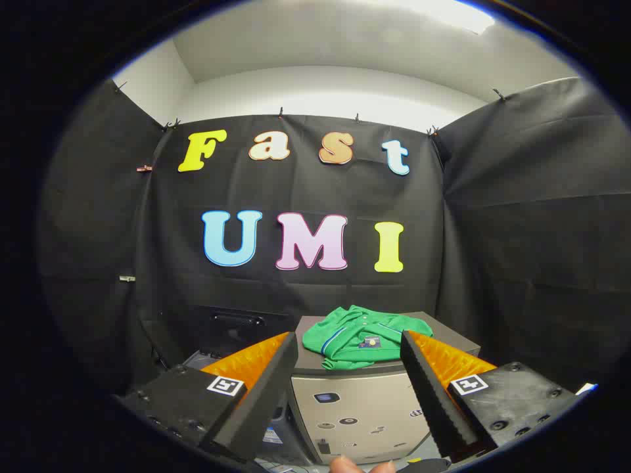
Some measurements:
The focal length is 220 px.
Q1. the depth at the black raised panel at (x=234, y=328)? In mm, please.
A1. ~589 millimeters

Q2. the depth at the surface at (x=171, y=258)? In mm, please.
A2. ~962 millimeters

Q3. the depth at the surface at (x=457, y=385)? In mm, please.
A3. ~51 millimeters

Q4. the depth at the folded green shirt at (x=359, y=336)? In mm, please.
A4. ~352 millimeters

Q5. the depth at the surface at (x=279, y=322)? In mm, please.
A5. ~593 millimeters

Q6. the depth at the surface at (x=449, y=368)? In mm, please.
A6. ~72 millimeters

